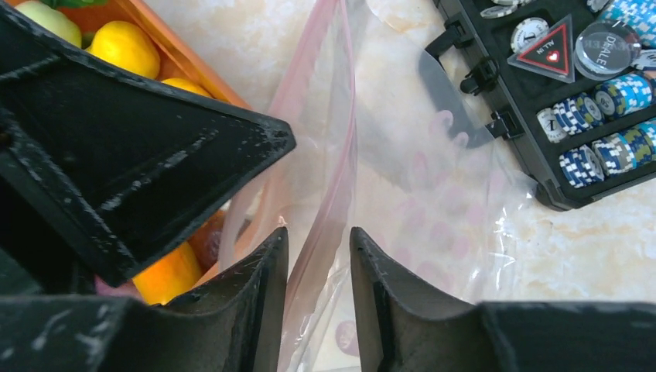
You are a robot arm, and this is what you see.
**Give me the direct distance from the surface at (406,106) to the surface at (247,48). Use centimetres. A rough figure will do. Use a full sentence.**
The distance separating the surface at (406,106) and the surface at (247,48) is roughly 23 cm.

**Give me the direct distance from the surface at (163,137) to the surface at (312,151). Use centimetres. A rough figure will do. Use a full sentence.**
The distance separating the surface at (163,137) and the surface at (312,151) is roughly 31 cm.

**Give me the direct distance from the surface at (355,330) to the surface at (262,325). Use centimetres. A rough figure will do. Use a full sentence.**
The distance separating the surface at (355,330) and the surface at (262,325) is roughly 31 cm.

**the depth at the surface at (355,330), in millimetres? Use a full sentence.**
The distance between the lens and the surface at (355,330) is 372 mm.

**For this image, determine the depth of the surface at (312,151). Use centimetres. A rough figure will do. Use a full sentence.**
Looking through the camera, the surface at (312,151) is about 41 cm away.

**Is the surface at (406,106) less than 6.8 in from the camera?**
no

